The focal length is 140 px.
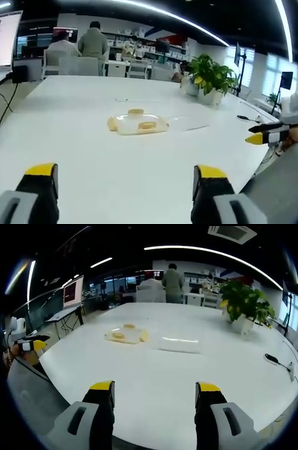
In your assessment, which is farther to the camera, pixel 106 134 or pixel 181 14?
pixel 181 14

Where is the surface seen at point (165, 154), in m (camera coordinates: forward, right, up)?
(0.333, 0.045, -0.109)

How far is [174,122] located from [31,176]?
494mm

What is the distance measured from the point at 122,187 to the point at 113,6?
5.578 meters

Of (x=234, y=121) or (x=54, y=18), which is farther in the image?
(x=54, y=18)

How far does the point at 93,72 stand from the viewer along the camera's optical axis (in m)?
1.358

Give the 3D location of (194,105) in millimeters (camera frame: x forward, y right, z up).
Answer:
(812, 286, 40)

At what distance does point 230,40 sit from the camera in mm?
4601

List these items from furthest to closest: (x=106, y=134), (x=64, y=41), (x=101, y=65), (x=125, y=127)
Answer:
(x=101, y=65) → (x=64, y=41) → (x=125, y=127) → (x=106, y=134)

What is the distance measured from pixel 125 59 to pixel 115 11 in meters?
2.413

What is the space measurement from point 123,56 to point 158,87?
354.9 cm

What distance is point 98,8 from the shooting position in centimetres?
391.3

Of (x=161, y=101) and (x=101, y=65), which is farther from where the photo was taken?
(x=101, y=65)

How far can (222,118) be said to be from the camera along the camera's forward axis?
2.187ft

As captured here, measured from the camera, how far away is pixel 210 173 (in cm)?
9.2

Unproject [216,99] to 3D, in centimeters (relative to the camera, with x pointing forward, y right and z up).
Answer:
(81.8, 45.1, 7.6)

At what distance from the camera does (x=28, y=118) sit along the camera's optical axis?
12.20 inches

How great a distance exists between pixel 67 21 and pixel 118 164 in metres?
5.877

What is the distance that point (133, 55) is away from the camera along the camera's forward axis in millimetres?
4117

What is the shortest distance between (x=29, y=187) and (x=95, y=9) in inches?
235.95

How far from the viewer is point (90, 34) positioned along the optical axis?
1.933 meters

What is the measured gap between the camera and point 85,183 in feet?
0.658

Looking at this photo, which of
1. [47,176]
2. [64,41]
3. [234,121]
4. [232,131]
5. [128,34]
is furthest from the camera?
[128,34]
